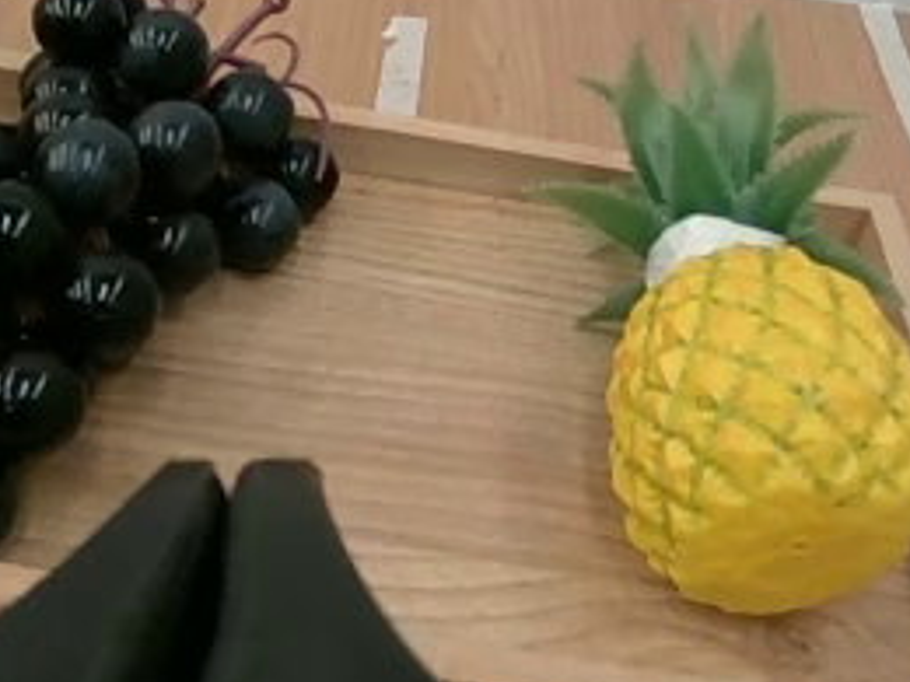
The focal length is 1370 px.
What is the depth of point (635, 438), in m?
0.243
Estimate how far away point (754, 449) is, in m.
0.226
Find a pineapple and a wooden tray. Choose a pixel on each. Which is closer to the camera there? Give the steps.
Pineapple: pixel (775, 459), depth: about 22.5 cm
Wooden tray: pixel (418, 354), depth: about 30.4 cm
Depths: 22.5 < 30.4
Answer: pineapple
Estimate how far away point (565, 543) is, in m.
0.267
